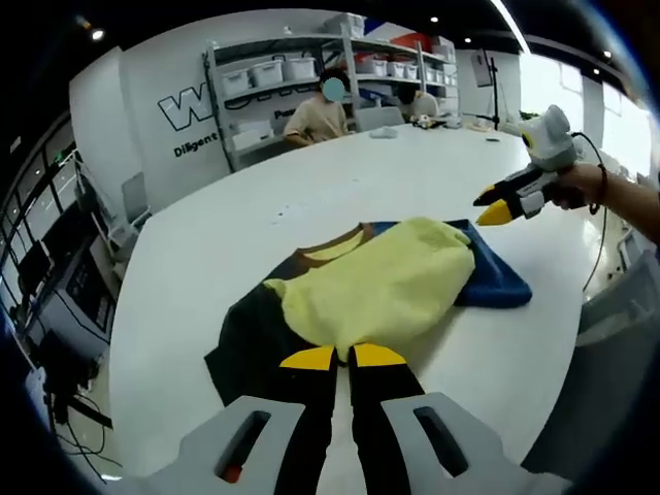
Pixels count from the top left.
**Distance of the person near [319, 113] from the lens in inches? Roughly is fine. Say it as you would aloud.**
Fifty-four inches

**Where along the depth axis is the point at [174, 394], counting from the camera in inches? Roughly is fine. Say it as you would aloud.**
Seven inches

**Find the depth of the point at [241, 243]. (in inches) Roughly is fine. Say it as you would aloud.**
Sixteen inches

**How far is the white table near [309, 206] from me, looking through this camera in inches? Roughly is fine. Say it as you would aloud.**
Nineteen inches

